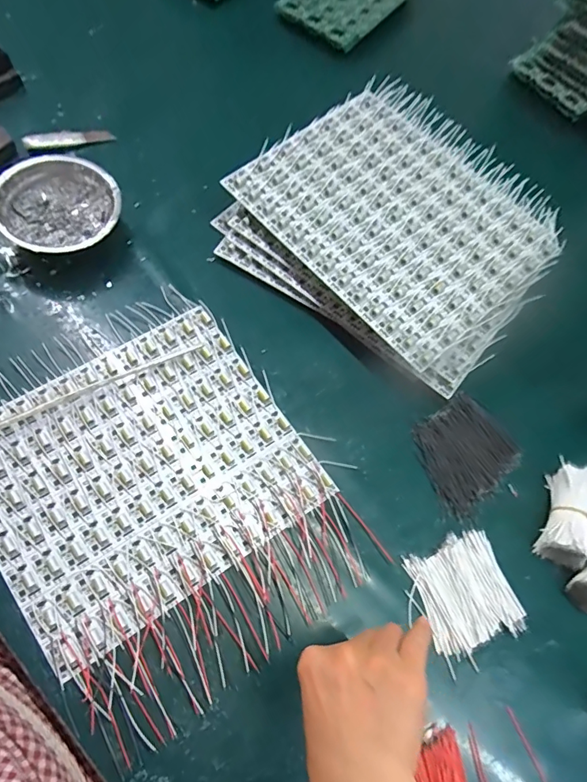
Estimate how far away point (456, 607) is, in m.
0.404
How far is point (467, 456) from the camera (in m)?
0.452
